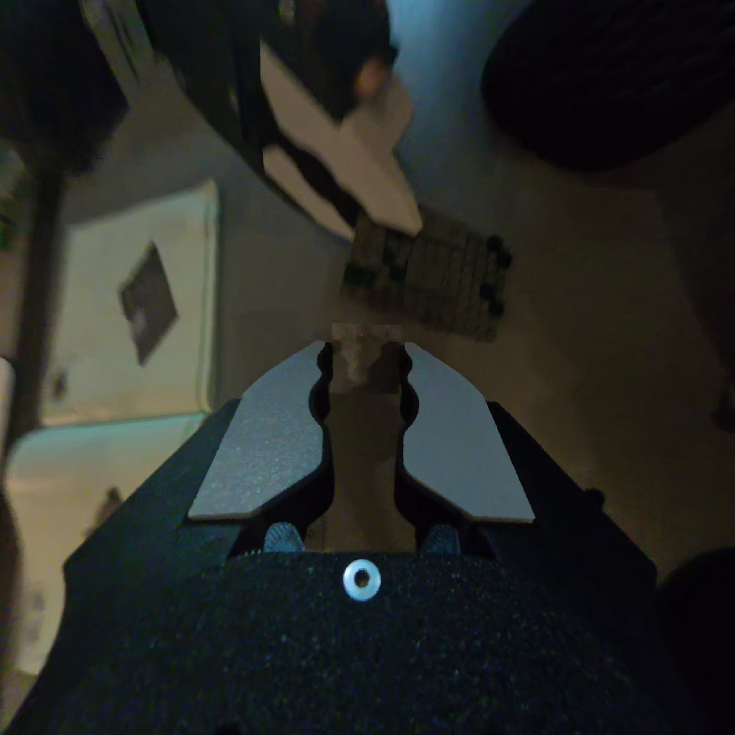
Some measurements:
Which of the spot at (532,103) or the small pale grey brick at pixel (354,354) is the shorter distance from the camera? Pretty sure it's the small pale grey brick at pixel (354,354).
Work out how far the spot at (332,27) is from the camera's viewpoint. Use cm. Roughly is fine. Its depth is about 12 centimeters.
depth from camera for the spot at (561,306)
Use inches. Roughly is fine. Roughly 7 inches.
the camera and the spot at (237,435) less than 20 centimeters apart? yes
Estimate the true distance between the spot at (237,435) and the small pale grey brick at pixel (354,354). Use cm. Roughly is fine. They're about 7 centimeters apart.
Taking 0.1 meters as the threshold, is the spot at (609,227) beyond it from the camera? yes
